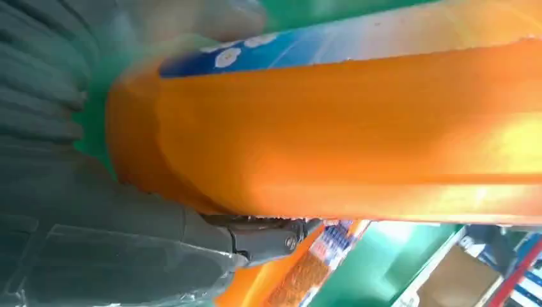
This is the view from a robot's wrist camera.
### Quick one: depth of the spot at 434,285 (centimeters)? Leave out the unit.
80

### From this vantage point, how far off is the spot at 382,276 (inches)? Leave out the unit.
22

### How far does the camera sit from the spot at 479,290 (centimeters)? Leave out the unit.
74

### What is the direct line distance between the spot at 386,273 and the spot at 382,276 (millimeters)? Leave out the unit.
11

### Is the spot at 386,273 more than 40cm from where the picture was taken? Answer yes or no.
yes

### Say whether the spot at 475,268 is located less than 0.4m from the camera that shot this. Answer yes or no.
no

